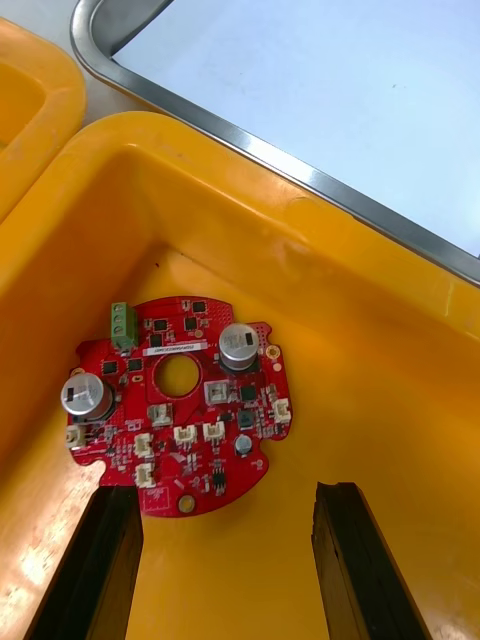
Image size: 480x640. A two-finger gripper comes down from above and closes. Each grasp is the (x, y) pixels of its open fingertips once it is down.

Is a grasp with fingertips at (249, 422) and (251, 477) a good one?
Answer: No

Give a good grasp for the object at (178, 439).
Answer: [[196, 398], [203, 473]]

